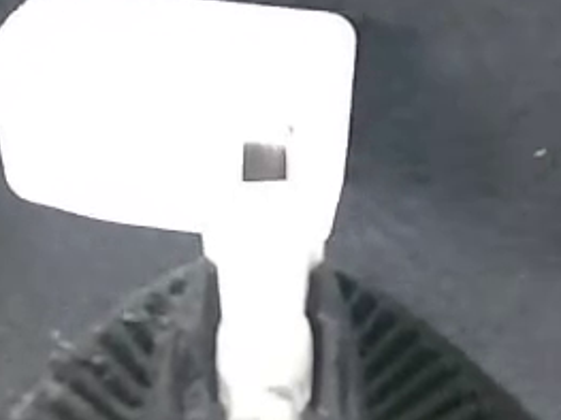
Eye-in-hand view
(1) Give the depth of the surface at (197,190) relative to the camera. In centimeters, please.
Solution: 13.9cm
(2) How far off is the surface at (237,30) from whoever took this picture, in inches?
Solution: 5.3in
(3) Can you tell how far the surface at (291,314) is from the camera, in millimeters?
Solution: 128mm
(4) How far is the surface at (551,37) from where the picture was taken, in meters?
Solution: 0.133m
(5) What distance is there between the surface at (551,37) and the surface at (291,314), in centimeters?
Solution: 5.3cm
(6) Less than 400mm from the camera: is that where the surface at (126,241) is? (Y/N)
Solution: Y
